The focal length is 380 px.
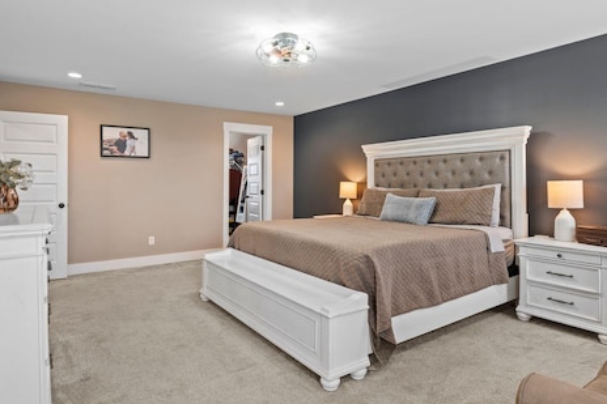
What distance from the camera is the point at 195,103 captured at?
5.61 meters

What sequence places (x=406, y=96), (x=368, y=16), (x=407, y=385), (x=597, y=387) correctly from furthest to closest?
(x=406, y=96)
(x=368, y=16)
(x=407, y=385)
(x=597, y=387)

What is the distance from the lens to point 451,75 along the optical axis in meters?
4.28

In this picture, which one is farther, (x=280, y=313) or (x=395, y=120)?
(x=395, y=120)

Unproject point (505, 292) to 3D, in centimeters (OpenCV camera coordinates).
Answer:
(181, 81, 343)

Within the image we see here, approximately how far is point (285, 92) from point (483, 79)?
2.35 m

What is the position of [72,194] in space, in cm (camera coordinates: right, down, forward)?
(-295, -10, 476)

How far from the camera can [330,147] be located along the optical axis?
602 centimetres

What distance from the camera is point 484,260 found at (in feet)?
10.6

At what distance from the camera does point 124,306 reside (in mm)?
3614

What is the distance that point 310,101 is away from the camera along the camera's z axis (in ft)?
18.3

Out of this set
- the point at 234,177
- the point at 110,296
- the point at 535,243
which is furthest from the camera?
the point at 234,177

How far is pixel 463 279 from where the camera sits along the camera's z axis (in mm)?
2994

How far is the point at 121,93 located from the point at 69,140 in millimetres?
879

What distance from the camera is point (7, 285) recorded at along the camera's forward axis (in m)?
1.54

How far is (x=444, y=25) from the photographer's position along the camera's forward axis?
9.58 feet

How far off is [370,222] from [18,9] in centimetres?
342

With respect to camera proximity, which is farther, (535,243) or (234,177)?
(234,177)

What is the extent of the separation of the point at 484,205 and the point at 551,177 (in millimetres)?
632

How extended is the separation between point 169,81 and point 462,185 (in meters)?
3.54

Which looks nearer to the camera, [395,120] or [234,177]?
[395,120]

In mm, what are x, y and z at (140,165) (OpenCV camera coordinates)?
(-2292, -517, 5251)

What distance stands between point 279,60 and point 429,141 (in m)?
2.17
